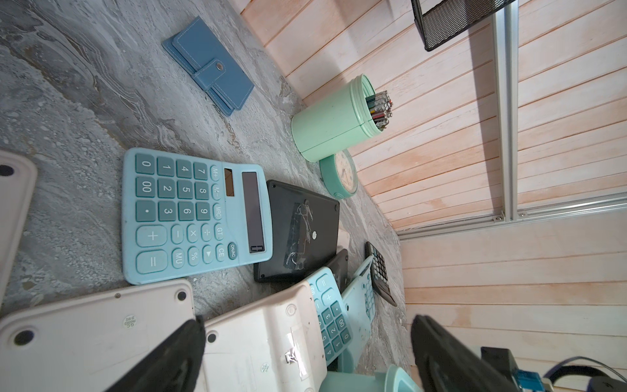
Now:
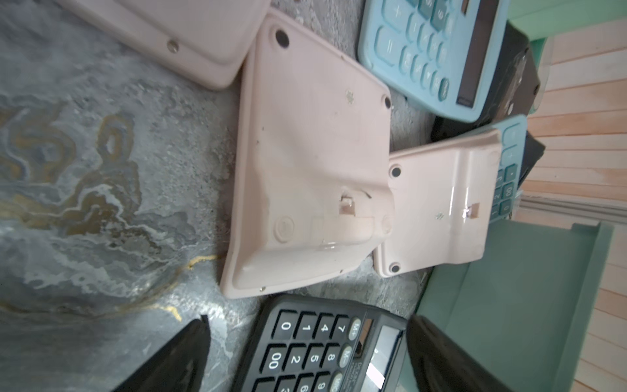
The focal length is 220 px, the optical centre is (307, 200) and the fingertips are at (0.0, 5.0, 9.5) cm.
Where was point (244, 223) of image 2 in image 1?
out of view
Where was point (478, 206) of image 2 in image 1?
[294, 351]
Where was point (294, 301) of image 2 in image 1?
out of view
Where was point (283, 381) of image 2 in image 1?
out of view
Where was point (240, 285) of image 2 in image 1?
out of view
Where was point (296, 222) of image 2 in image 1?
out of view
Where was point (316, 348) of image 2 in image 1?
out of view
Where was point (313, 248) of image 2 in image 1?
out of view
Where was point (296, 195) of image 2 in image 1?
out of view
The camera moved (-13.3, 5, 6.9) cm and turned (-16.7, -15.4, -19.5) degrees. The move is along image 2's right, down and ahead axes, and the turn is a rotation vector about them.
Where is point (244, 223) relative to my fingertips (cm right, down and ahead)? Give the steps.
In image 1: out of view, so can't triangulate
Estimated depth: about 10.2 cm
Right of the camera = (x - centre x) * depth / focal length = (244 - 307) * 10.2 / 220 = -2.9 cm
Down from the camera = (y - centre y) * depth / focal length = (223 - 200) * 10.2 / 220 = 1.1 cm
From the fingertips = (right, down, depth) - fingertips = (-2.9, 1.1, 10.2) - (0.0, 5.0, 9.5) = (-2.9, -3.9, 0.7) cm
Between the fingers? no
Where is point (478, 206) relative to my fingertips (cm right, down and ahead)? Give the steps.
In image 1: (294, 351)
Lens distortion: small
Corrected for the turn = (294, 351) rotated by (16.7, 15.4, 19.5) degrees = (317, 269)
Shift in x = 317 - 478 = -161 px
Pixels from centre = 317 - 307 = 10 px
Depth = (focal length * move right - pixels from centre * move ahead) / shift = (220 * (-13.3) - 10 * 6.9) / (-161) = (-2926 - 69) / (-161) = -2995 / (-161) = 18.6 cm
Right of the camera = (x - centre x) * depth / focal length = (478 - 307) * 18.6 / 220 = 14.5 cm
Down from the camera = (y - centre y) * depth / focal length = (206 - 200) * 18.6 / 220 = 0.5 cm
From the fingertips = (right, down, depth) - fingertips = (14.5, 0.5, 18.6) - (0.0, 5.0, 9.5) = (14.5, -4.5, 9.1) cm
Between the fingers? no
